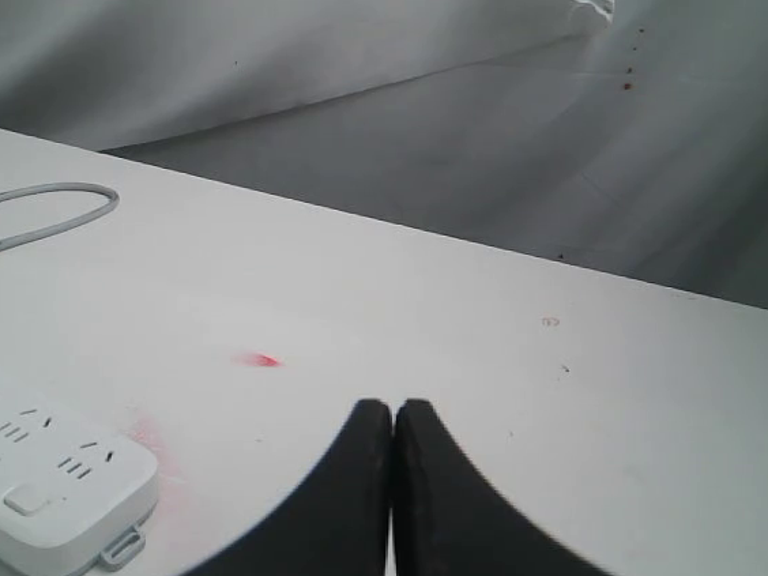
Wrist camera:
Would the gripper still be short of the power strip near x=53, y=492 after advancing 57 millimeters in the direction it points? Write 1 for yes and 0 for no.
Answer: 1
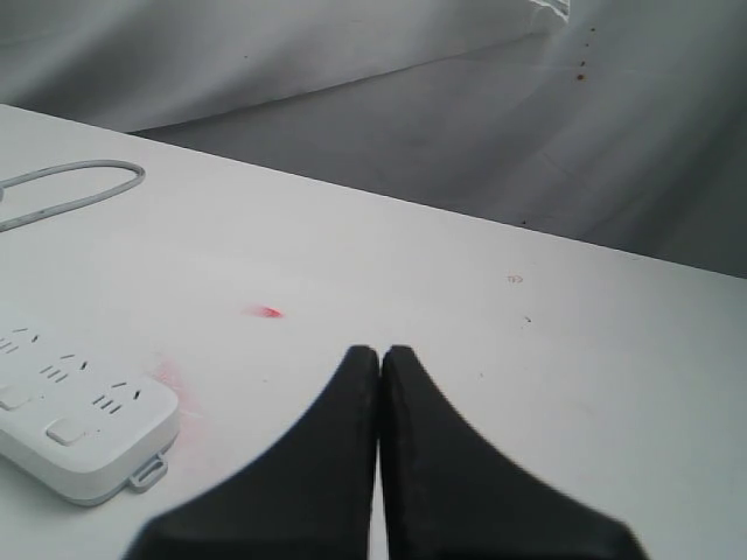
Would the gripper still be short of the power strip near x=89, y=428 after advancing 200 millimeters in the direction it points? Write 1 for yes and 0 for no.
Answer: 0
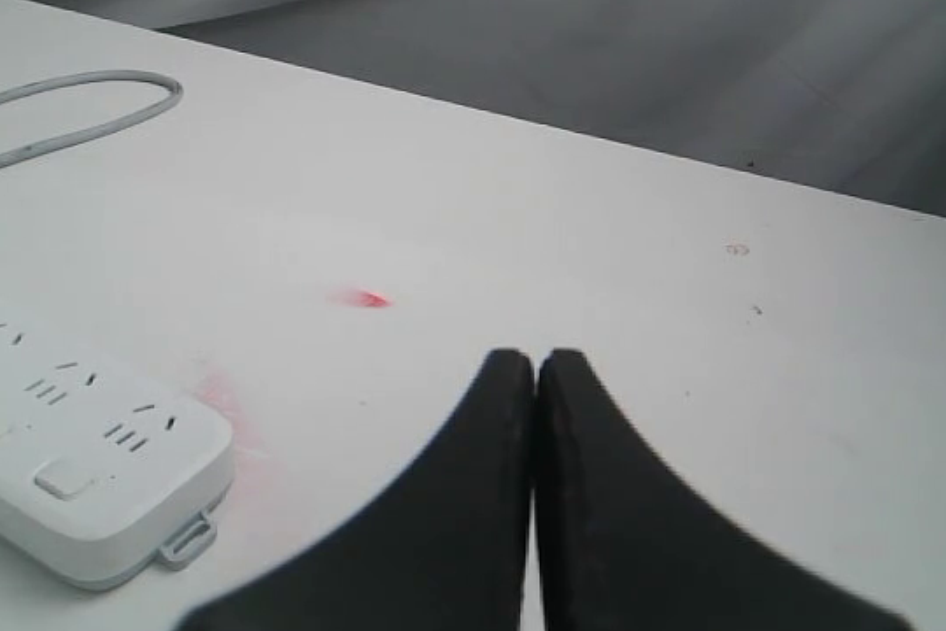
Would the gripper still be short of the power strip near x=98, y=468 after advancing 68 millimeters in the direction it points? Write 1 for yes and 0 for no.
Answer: 1
